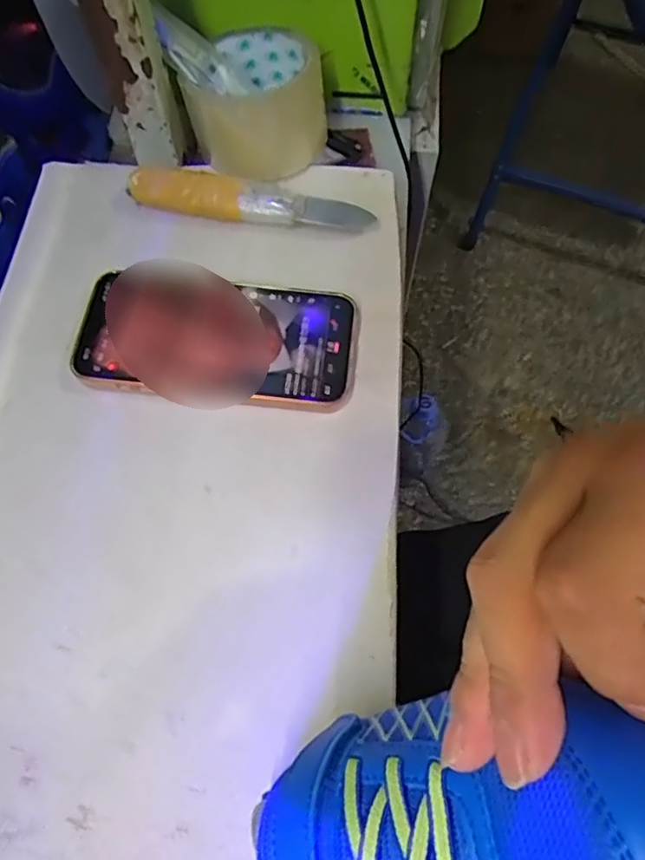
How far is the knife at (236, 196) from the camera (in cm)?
40.1
